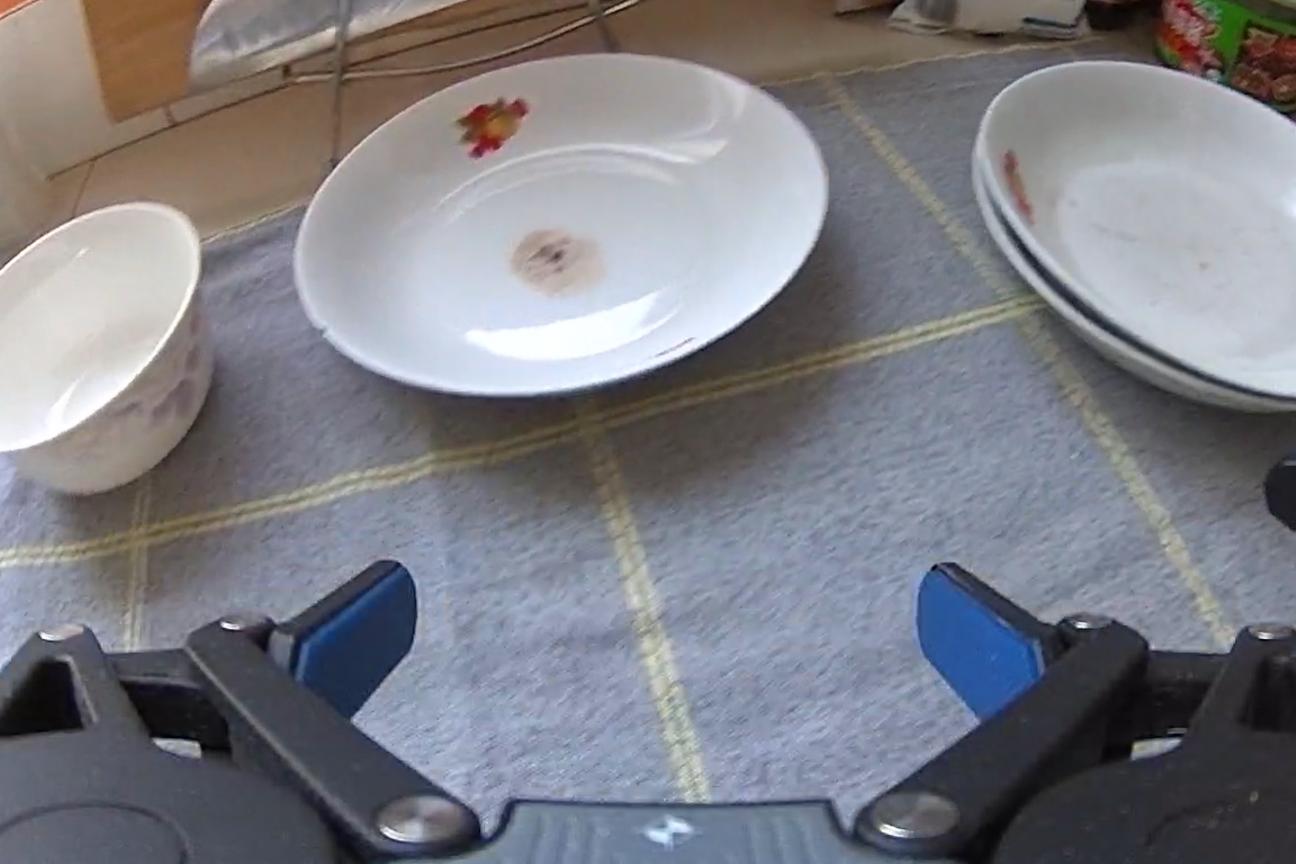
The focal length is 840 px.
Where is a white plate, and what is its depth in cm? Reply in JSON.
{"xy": [555, 224], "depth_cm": 30.1}
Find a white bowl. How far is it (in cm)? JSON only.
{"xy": [80, 361], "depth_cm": 26.0}
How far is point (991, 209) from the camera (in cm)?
25.3
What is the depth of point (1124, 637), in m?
0.09
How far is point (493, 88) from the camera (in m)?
0.33
